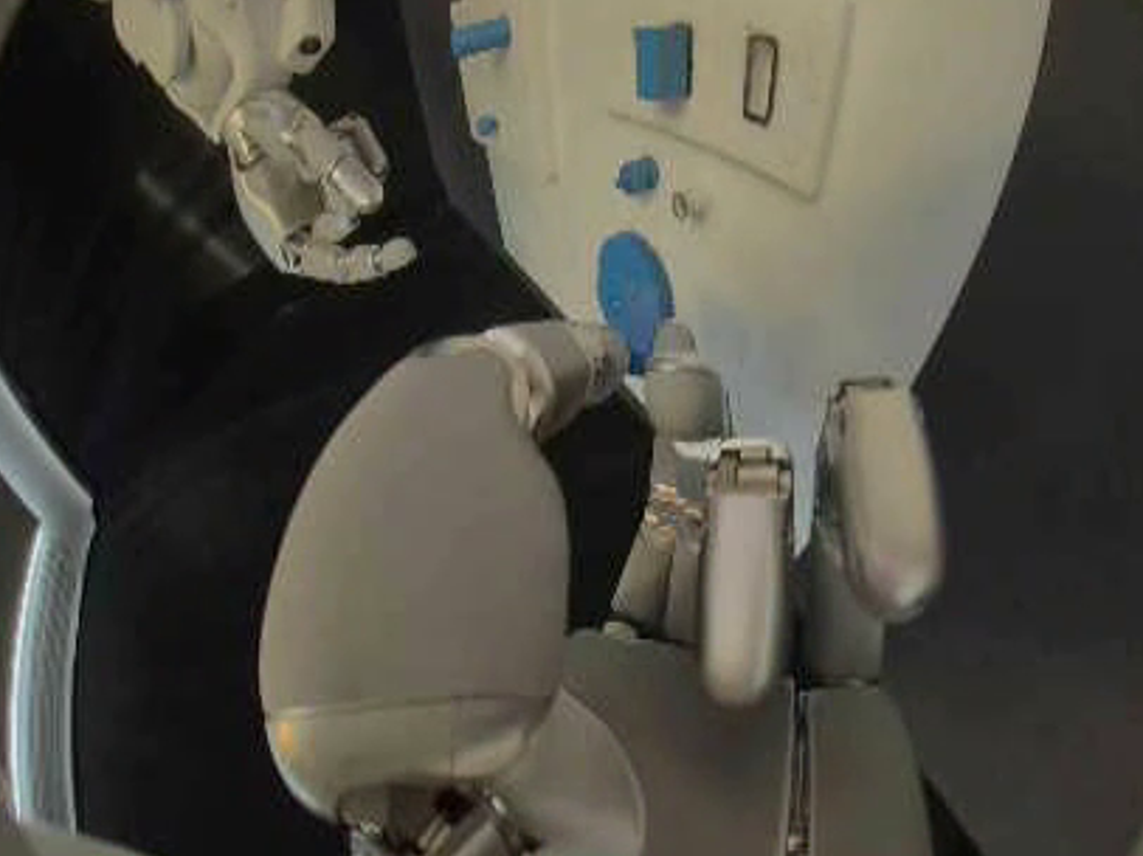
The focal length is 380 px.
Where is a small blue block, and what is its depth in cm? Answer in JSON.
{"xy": [662, 49], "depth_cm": 11.7}
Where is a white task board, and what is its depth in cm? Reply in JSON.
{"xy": [854, 175], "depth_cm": 10.0}
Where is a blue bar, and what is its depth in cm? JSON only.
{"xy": [485, 35], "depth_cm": 19.7}
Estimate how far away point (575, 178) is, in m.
0.25
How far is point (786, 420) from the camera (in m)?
0.18
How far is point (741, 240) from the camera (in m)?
0.16
